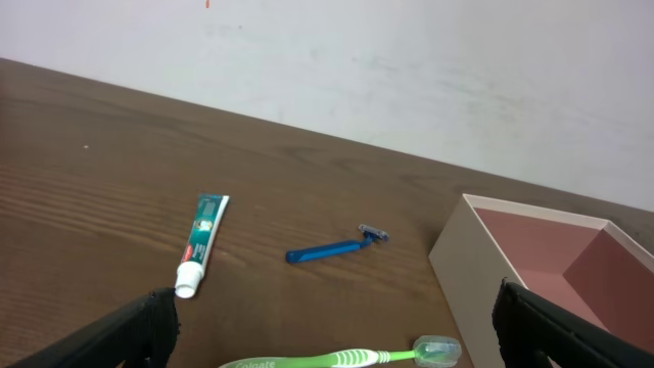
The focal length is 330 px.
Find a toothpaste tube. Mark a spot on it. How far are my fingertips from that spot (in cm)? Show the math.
Where the fingertips would meet: at (326, 302), depth ~ 9.5 cm
Toothpaste tube: at (200, 243), depth ~ 29.5 cm
Forward = object depth - fingertip depth = 29.5 - 9.5 = 20.0 cm
Right of the fingertips ~ -11.4 cm
Down from the fingertips ~ 1.9 cm
Straight-line distance = sqrt(forward**2 + right**2 + down**2) = sqrt(20.0**2 + (-11.4)**2 + 1.9**2) = 23.1 cm
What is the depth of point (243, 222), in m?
0.363
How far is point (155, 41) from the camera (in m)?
0.536
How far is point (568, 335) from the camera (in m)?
0.068
